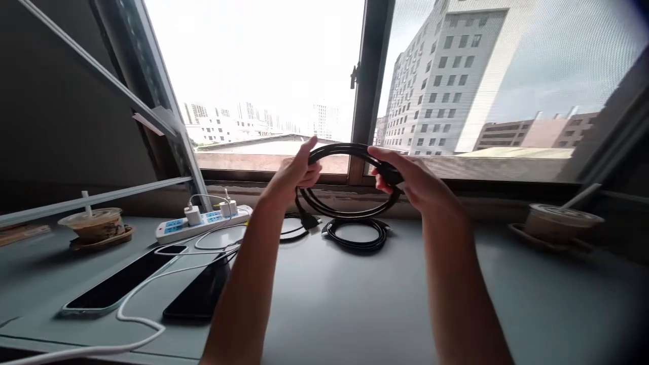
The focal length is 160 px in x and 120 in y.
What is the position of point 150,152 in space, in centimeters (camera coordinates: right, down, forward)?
(-64.1, -15.1, 58.9)

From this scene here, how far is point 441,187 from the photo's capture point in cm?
16.0

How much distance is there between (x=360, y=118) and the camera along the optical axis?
469mm

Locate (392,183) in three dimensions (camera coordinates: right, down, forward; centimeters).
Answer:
(8.0, 0.1, 18.7)

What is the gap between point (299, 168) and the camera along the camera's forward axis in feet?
0.656

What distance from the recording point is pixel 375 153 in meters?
0.168

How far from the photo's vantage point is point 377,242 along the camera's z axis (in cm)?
38.4

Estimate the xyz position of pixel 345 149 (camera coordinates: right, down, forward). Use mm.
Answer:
(27, -55, 197)

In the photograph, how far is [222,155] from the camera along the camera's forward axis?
2263 millimetres

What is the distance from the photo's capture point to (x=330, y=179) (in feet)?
1.834

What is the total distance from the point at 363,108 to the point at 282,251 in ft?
1.867

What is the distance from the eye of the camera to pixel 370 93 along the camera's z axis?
440 millimetres

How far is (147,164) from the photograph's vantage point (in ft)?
1.984
